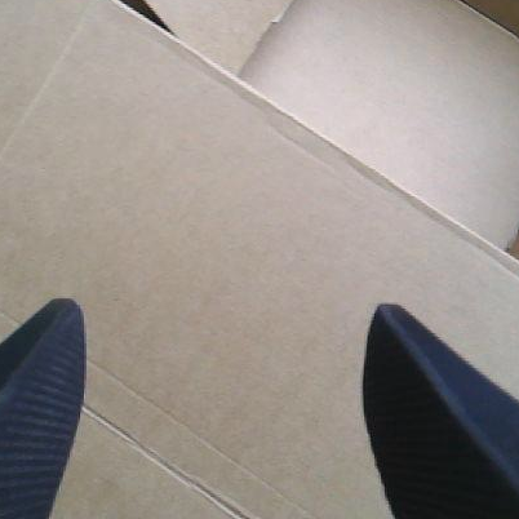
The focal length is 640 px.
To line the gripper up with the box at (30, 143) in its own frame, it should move 9.8 cm left and 2.5 cm down.
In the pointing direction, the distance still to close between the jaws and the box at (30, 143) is 20.8 cm.
